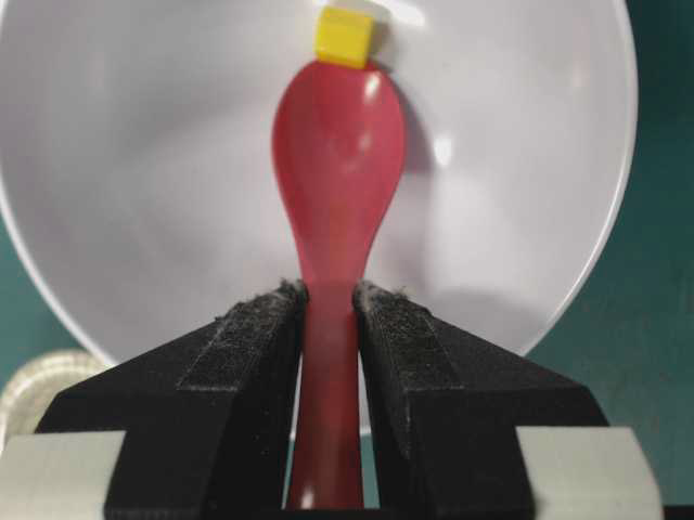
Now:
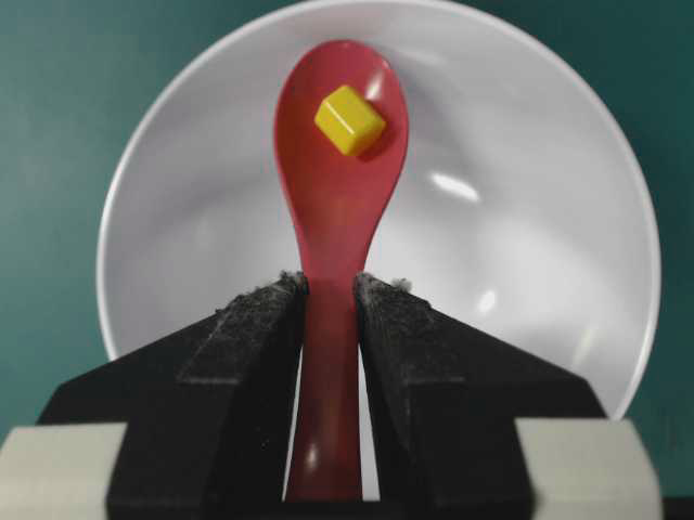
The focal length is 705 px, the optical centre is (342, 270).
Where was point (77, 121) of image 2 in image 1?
out of view
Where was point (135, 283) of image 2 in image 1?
[65, 136]
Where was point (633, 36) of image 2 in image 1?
out of view
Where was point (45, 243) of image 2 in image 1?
out of view
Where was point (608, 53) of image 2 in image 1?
out of view
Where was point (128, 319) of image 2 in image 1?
[61, 177]
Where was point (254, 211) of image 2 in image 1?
[205, 48]
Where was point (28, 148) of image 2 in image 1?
out of view
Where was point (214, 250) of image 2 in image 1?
[161, 95]
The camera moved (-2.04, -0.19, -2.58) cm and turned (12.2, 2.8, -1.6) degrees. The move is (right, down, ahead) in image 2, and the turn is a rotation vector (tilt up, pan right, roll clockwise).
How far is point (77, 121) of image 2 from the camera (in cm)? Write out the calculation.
Same point in image 1: out of view, so can't triangulate
Depth ≈ 27.4 cm
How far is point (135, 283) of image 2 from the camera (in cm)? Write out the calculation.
Same point in image 1: (65, 136)
Lens distortion: small
Without the rotation = (65, 136) rotated by (-12.2, -2.8, 1.6) degrees = (32, 278)
Shift in x = 32 - 135 = -103 px
Pixels from centre = 32 - 342 = -310 px
Depth = (focal length · move right - pixels from centre · move ahead) / shift = (705 · (-2.04) - (-310) · (-2.58)) / (-103) = (-1438.2 - 799.8) / (-103) = -2238 / (-103) = 21.7 cm
